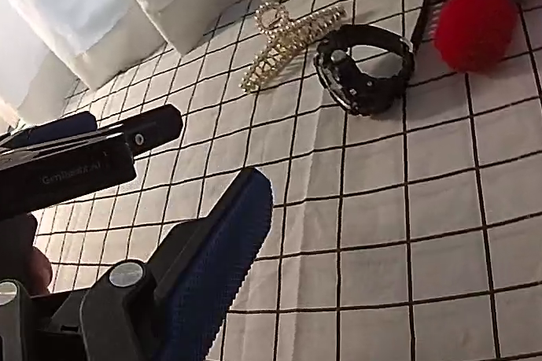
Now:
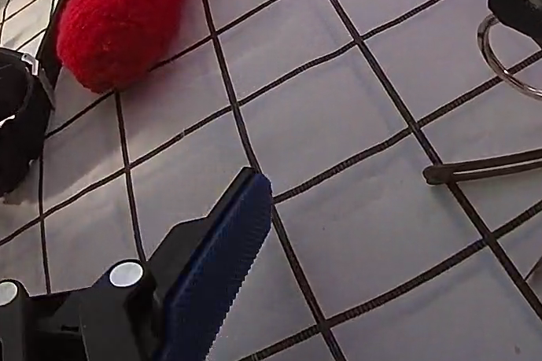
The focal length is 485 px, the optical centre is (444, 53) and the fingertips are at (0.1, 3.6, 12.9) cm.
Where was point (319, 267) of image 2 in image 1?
out of view
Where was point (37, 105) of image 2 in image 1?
[407, 68]
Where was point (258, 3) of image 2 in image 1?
out of view
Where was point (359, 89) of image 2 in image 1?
out of view
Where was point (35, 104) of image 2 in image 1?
[407, 67]
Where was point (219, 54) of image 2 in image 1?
[533, 64]
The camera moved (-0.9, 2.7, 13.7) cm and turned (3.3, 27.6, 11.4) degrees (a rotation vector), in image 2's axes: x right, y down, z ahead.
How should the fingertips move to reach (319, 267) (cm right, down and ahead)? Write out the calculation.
In image 1: out of view, so can't triangulate
Depth ≈ 10.2 cm
Right of the camera ≈ -2.9 cm
Down from the camera ≈ 5.0 cm
From the fingertips = (right, down, depth) − fingertips = (-2.9, 5.0, 10.2) − (0.1, 3.6, 12.9) = (-3.0, 1.4, -2.7) cm
Between the fingers? maybe
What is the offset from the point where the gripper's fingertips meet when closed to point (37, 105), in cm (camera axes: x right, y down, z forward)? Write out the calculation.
In image 1: (407, 68)
Lens distortion: too large to triangulate
Depth ≈ 14.0 cm
Right of the camera ≈ -16.1 cm
Down from the camera ≈ 2.1 cm
From the fingertips = (right, down, depth) − fingertips = (-16.1, 2.1, 14.0) − (0.1, 3.6, 12.9) = (-16.2, -1.5, 1.1) cm
Between the fingers? no
